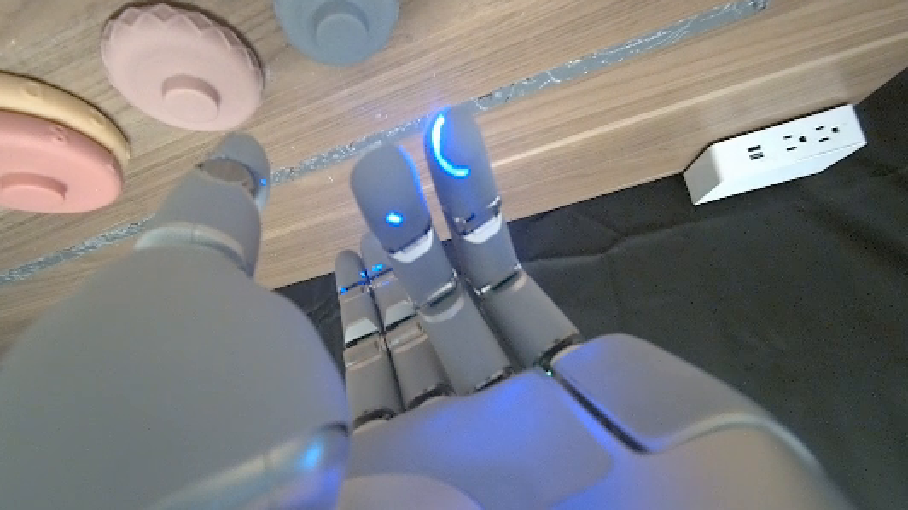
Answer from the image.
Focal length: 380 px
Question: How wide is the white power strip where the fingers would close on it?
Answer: 65 mm

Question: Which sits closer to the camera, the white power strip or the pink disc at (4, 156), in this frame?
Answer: The pink disc

